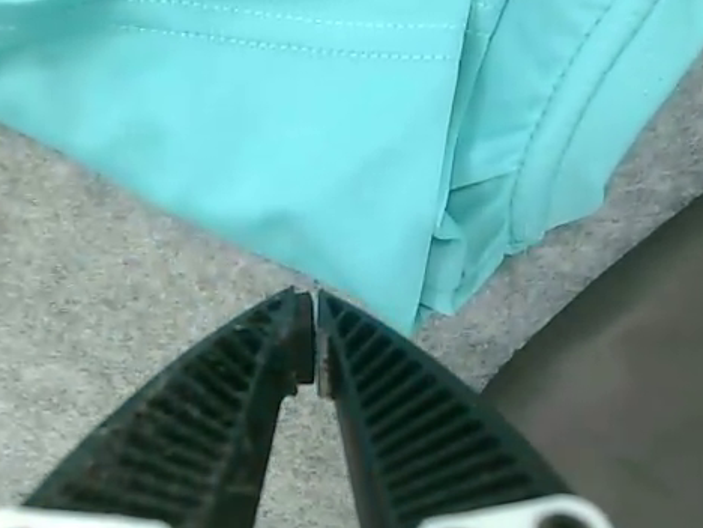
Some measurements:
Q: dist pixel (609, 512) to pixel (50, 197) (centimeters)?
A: 19.4 cm
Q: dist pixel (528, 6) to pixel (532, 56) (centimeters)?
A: 1.1 cm
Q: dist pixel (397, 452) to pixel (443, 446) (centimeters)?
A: 0.6 cm
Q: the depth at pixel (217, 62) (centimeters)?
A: 15.8 cm
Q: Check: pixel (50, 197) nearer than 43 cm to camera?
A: Yes
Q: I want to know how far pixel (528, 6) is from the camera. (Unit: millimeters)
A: 152 mm
